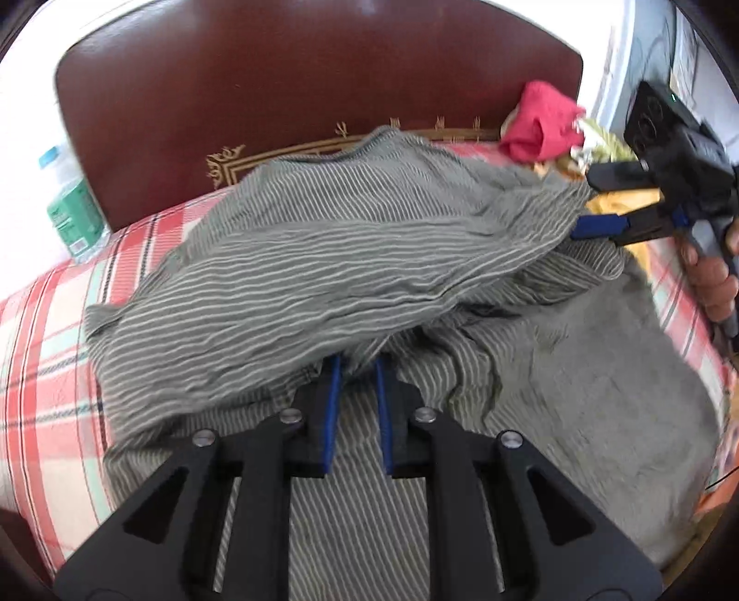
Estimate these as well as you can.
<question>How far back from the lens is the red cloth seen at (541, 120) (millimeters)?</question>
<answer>Its depth is about 274 millimeters.</answer>
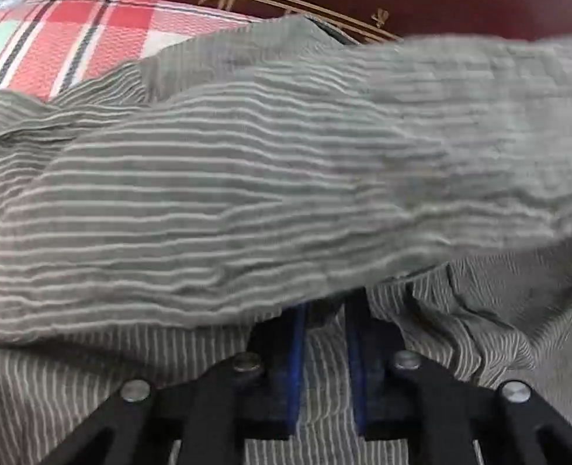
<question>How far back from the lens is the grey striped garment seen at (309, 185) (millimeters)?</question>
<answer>Its depth is about 101 millimeters.</answer>
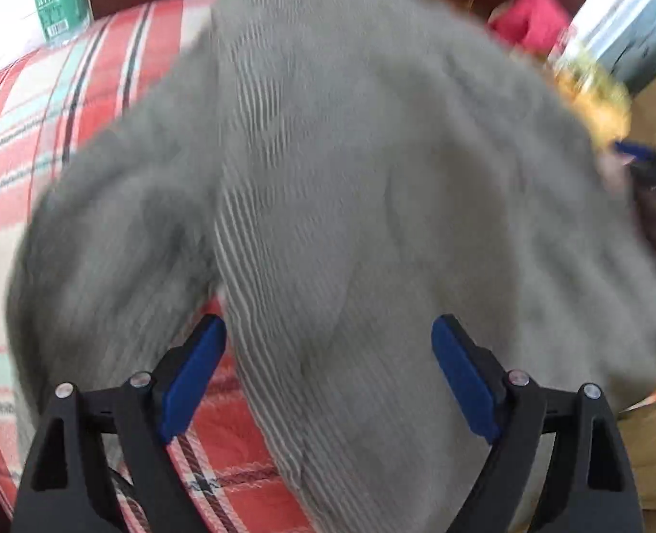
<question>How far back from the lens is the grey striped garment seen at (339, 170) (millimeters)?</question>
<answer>Its depth is about 154 millimeters.</answer>
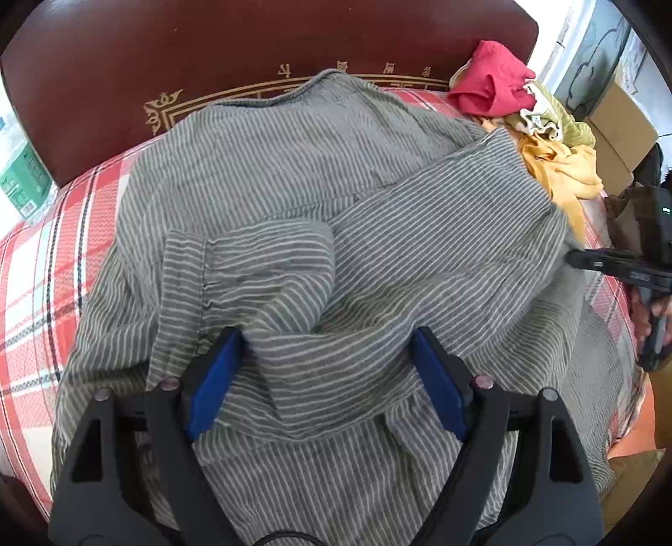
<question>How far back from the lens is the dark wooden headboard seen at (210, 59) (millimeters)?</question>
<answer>Its depth is about 185 millimeters.</answer>
